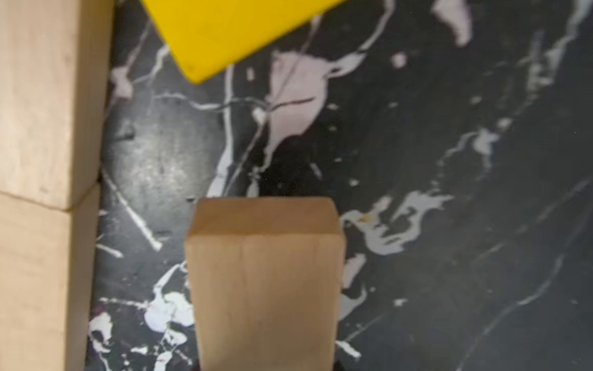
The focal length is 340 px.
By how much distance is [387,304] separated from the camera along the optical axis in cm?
10.5

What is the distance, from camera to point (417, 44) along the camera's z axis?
0.237 ft

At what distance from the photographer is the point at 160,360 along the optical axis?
0.372 ft

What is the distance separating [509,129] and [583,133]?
1.7 cm

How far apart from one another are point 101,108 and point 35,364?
0.243 ft

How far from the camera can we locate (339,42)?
7.1cm

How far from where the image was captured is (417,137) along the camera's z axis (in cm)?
8.1

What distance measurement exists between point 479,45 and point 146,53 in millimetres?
69

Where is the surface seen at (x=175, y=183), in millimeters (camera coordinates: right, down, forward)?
(-31, 0, 84)

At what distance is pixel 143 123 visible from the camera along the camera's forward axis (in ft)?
0.252

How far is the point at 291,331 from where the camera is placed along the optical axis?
0.064 m

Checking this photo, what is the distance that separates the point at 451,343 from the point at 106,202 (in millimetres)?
110

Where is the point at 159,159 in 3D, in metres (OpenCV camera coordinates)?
(-0.034, -0.006, 0.081)

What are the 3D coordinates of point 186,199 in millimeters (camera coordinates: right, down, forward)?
(-28, 3, 86)

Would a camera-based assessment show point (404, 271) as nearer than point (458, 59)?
No

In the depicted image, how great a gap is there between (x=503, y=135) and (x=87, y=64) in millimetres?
90

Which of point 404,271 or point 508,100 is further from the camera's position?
point 404,271

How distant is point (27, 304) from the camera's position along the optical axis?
0.274ft

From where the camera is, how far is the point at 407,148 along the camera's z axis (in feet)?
0.270

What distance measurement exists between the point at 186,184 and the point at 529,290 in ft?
0.328
